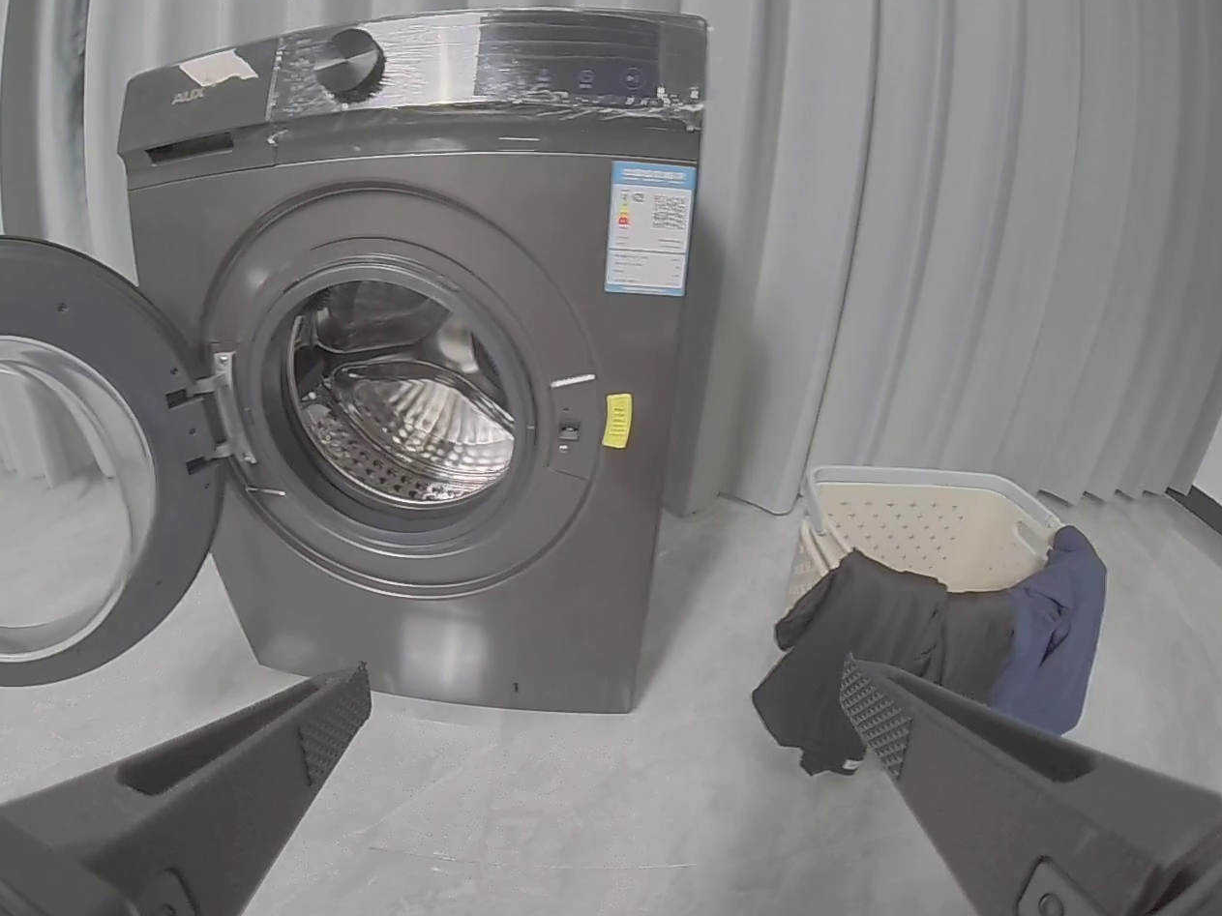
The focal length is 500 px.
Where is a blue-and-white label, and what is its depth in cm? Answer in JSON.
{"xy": [650, 196], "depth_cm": 40.0}
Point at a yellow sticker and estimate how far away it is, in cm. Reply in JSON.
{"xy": [618, 423], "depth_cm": 48.4}
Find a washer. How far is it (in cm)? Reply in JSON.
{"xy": [405, 305], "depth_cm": 74.2}
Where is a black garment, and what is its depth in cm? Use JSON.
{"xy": [877, 614], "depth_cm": 46.6}
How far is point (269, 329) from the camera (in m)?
0.458
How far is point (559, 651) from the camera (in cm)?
61.5
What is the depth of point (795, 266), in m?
0.995
